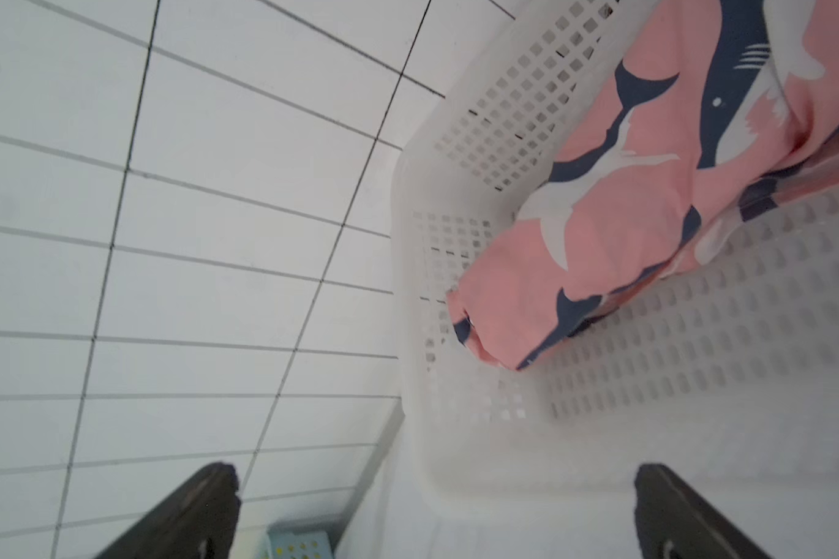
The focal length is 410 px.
left or right of the jaws: the shorts at [657, 171]
right
Up or down, going by the wrist camera, to point the end effector at the shorts at [657, 171]?
up
How distant is the white basket at [436, 280] from the gripper fingertips (cm)?
24.8 cm
What is the depth gap between the gripper fingertips and the shorts at [657, 171], along the approach direction only (cm)?
15.5 cm
